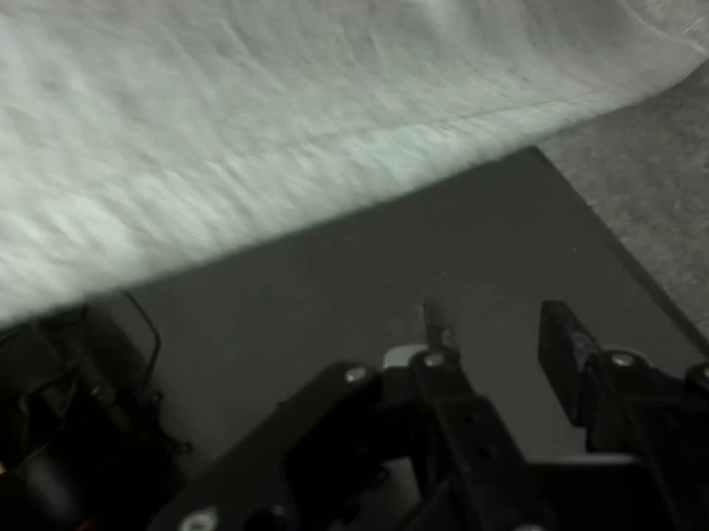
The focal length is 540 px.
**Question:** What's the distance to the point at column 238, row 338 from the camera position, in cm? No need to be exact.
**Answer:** 265 cm.

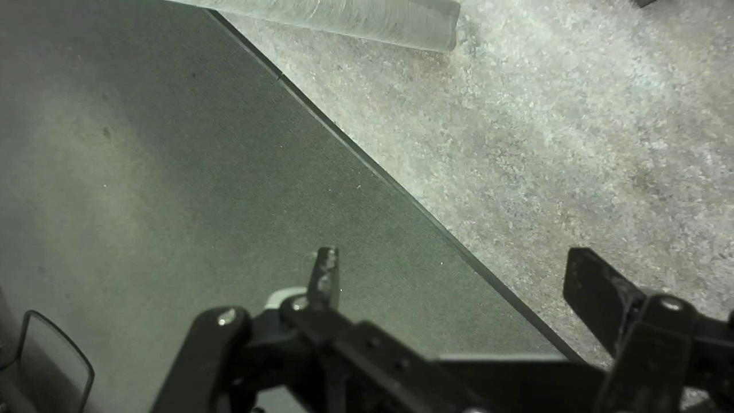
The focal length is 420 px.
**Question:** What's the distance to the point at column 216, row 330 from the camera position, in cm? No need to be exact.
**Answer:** 10 cm.

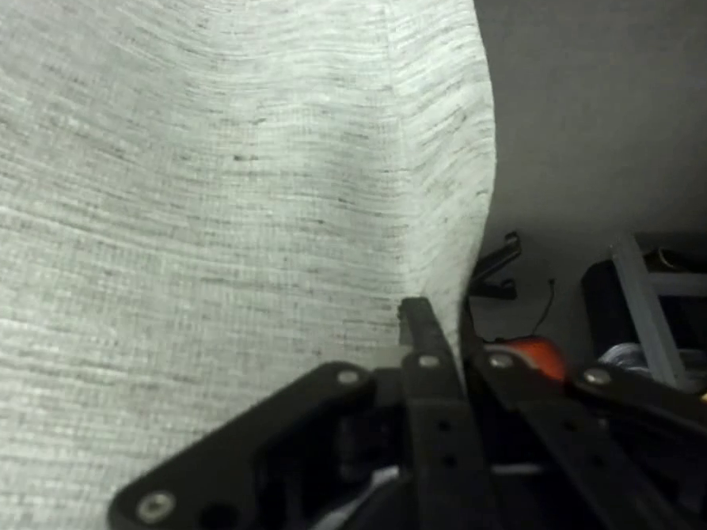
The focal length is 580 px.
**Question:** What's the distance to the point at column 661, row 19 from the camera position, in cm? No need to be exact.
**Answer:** 169 cm.

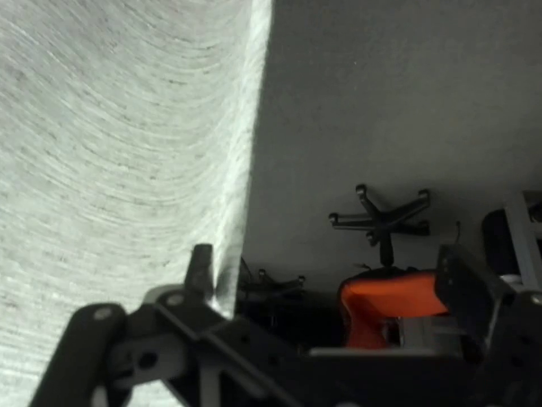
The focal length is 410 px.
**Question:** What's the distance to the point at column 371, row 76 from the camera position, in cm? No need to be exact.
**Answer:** 181 cm.

